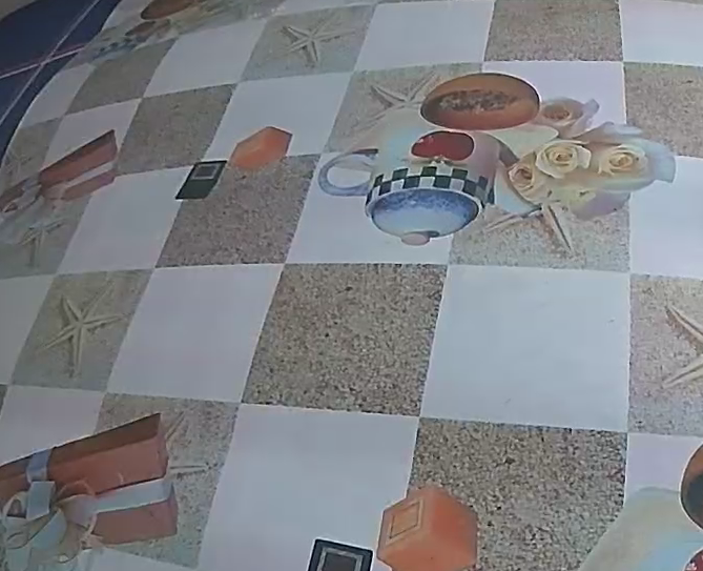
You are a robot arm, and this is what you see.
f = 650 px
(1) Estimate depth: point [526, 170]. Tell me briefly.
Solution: About 252 millimeters.
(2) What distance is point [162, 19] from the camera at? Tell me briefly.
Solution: The camera is 441 millimeters from point [162, 19].
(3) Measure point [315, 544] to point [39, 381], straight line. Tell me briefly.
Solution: Roughly 159 millimeters.
